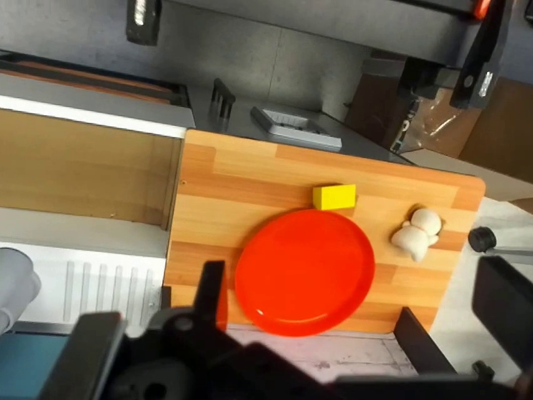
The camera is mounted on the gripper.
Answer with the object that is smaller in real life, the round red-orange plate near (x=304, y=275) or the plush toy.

plush toy

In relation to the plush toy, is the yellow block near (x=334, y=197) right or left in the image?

left

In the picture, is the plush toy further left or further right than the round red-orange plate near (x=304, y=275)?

right

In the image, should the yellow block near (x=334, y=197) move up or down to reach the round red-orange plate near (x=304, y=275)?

down

